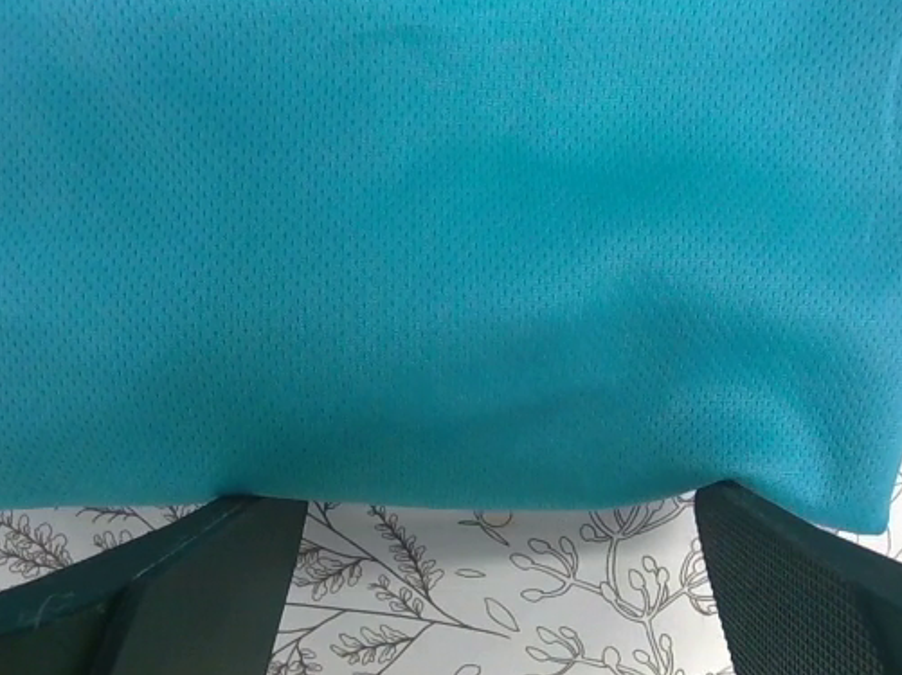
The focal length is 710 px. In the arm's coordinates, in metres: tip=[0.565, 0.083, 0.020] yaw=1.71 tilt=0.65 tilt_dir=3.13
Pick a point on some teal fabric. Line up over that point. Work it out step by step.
Teal fabric: at (404, 233)
Where the gripper would land: (494, 486)
Gap right in the picture ~ -0.017 m
Gap up in the picture ~ 0.052 m
Picture right, in the arm's axes = (cos(yaw), sin(yaw)) = (cos(1.71), sin(1.71)) = (-0.139, 0.990)
Picture up, in the arm's axes = (-sin(yaw), cos(yaw)) = (-0.990, -0.139)
Move = gap right * picture right + gap up * picture up = -0.017 * (-0.139, 0.990) + 0.052 * (-0.990, -0.139) = (-0.049, -0.024) m
Goal = tip + move = (0.565, 0.083) + (-0.049, -0.024) = (0.516, 0.059) m
Distance to move = sqrt((-0.049)**2 + (-0.024)**2) = 0.055 m
Lined up already (within 0.02 m)? 0.055 >= 0.02, so no
